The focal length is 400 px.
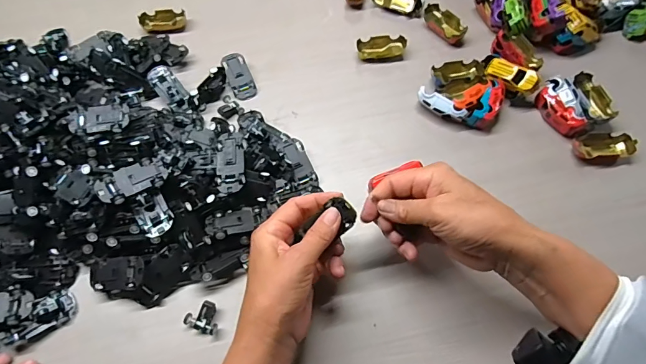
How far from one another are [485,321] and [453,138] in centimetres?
20.9

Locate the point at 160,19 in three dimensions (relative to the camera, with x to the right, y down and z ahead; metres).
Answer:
(-0.229, -0.229, 0.557)

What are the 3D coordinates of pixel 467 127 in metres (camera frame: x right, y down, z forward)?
(0.173, -0.065, 0.473)

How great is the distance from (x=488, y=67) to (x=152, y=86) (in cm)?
41.7

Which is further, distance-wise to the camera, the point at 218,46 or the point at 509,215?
the point at 218,46

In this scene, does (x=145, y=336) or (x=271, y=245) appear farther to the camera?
(x=145, y=336)

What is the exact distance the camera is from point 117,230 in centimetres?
37.9

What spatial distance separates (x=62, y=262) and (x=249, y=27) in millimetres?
376

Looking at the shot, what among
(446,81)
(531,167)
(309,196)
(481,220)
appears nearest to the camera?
(481,220)

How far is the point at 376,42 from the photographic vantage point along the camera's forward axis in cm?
53.3

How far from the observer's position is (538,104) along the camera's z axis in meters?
0.48

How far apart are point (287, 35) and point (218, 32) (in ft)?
0.32

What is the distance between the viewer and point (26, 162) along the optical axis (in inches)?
15.17

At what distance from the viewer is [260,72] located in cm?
52.3

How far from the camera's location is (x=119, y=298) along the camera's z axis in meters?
0.39

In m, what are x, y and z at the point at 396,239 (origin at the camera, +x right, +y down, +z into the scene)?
(0.066, 0.052, 0.358)

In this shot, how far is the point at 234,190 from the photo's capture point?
1.338 feet

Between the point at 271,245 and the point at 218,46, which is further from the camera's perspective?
the point at 218,46

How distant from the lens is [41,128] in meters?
0.41

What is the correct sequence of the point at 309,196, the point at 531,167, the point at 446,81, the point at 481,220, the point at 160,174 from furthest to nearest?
the point at 446,81
the point at 531,167
the point at 160,174
the point at 309,196
the point at 481,220

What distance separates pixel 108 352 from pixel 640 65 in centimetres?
72.0

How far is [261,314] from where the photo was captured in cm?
29.2

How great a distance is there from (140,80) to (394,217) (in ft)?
1.20
